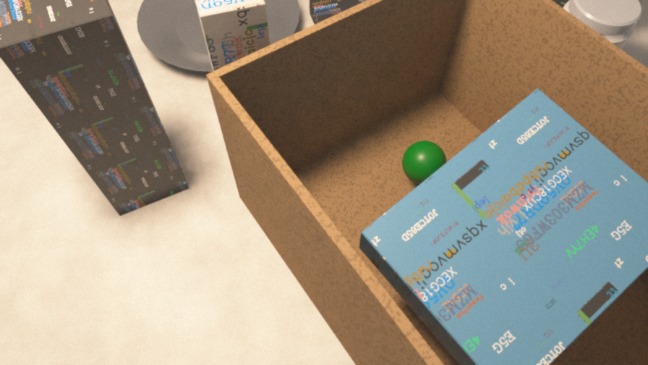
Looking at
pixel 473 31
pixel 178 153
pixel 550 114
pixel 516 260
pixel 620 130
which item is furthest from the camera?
pixel 178 153

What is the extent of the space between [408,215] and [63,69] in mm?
244

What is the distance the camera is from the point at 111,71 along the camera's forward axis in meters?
0.330

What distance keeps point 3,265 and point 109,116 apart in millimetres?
195

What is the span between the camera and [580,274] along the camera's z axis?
298 mm

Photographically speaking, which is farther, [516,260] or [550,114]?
[550,114]

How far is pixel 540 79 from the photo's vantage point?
41.5 cm

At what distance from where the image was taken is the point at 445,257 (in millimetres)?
305

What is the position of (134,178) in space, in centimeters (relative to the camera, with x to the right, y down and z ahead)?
(-16.9, -0.4, 42.9)

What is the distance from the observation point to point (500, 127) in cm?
33.6

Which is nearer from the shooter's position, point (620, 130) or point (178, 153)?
point (620, 130)

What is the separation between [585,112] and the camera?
394 millimetres

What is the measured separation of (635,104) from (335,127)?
0.248m

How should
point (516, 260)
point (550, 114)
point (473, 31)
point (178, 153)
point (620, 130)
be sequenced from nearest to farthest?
point (516, 260)
point (550, 114)
point (620, 130)
point (473, 31)
point (178, 153)

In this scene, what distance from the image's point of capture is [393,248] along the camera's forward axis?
0.308 m

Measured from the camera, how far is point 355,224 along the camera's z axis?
1.503ft

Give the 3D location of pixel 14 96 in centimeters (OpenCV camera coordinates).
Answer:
(-34.7, -9.6, 53.9)

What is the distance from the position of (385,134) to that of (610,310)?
0.864ft

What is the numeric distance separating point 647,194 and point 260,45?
290 mm

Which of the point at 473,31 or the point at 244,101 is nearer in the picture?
the point at 244,101

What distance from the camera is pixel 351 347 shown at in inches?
14.77

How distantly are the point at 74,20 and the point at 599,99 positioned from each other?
1.243 ft

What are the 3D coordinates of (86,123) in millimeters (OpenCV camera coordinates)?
(-176, -44, 356)
